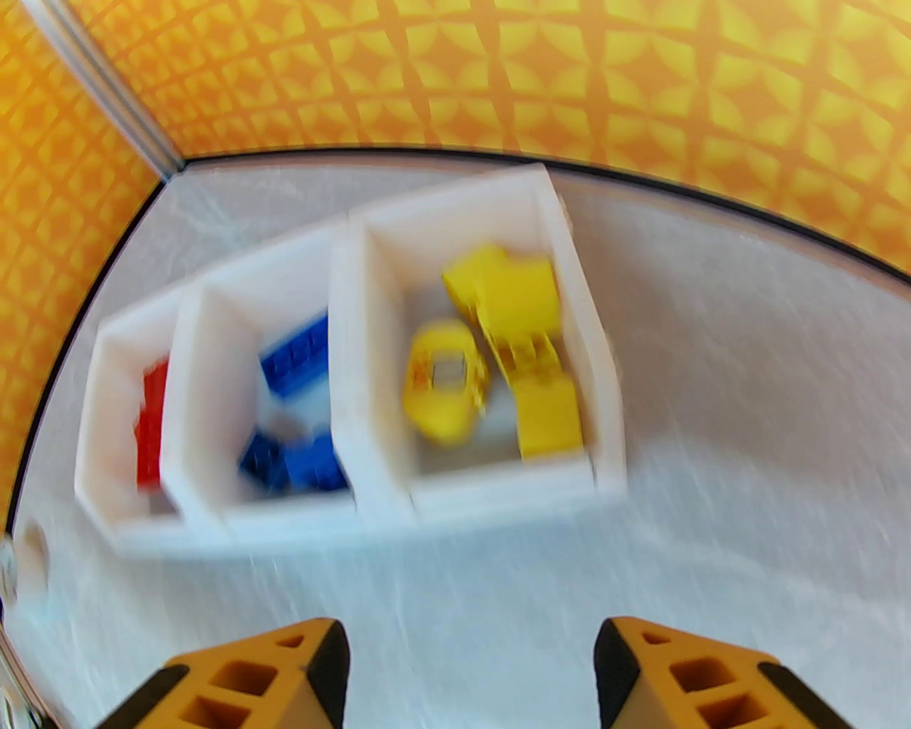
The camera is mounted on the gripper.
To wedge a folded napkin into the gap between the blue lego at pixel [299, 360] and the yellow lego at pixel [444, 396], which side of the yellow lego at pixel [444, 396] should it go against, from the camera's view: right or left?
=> left
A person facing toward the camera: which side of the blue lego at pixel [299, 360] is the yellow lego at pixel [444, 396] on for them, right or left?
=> left
